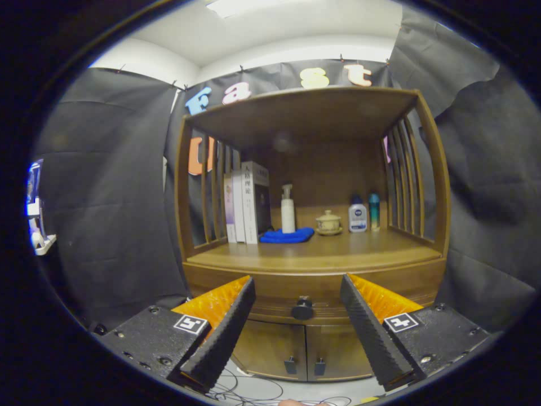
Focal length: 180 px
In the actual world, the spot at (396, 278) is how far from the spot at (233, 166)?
Approx. 0.577 meters.
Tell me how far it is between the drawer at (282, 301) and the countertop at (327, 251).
Approx. 0.166 meters.
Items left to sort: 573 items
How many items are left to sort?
There are 573 items left to sort.
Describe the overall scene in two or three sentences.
A two-fingered gripper points at a wooden cabinet with an open shelf, a drawer and doors below. The shelf holds some upright books, a pump bottle, a folded cloth, a small lidded pot and a couple of other bottles. Dark sheets cover the walls around it, and colourful letters are fixed up near the top of the cabinet.
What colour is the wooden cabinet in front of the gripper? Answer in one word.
Brown
